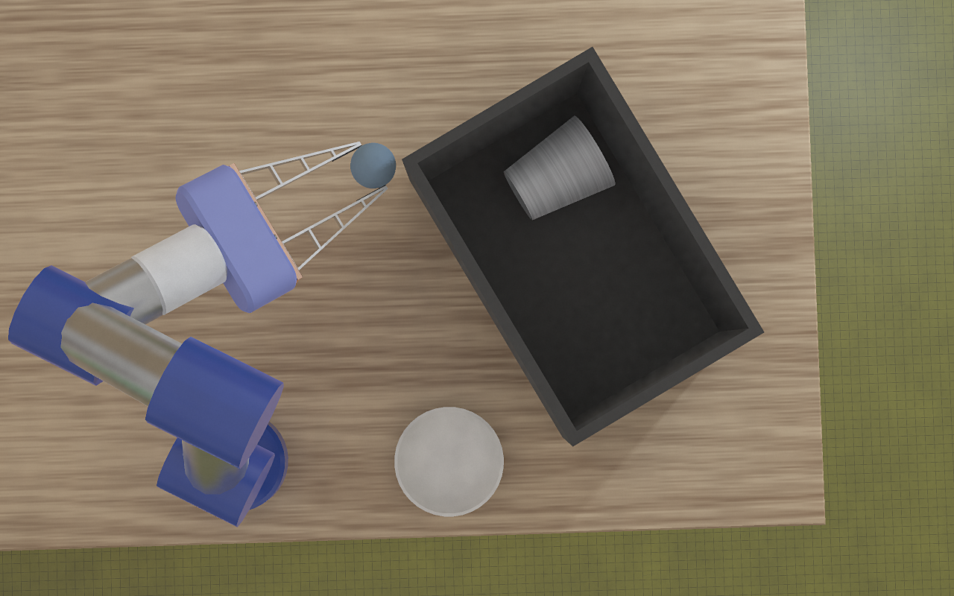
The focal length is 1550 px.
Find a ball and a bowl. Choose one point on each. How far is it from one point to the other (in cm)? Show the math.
Ball: pixel (373, 165), depth ≈ 143.2 cm
Bowl: pixel (449, 461), depth ≈ 155.1 cm
Gap across the image ≈ 29.3 cm
Depth gap = 155.1 - 143.2 = 11.9 cm
Straight-line distance = √(gap across the image² + depth gap²) = √(29.3² + 11.9²) = 31.6 cm
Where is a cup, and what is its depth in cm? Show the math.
Position in the image: (560, 170)
Opposite edges: (515, 195), (598, 148)
Size in pixels = √((598 - 515)² + (195 - 148)²) = 95 px
Physical size ≈ 9.2 cm
Depth = focal length × physical size / size in pixels = 1550 × 9.2 / 95 = 150.1 cm
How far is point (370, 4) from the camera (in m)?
1.573
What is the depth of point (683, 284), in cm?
155.9
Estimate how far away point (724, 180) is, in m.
1.566
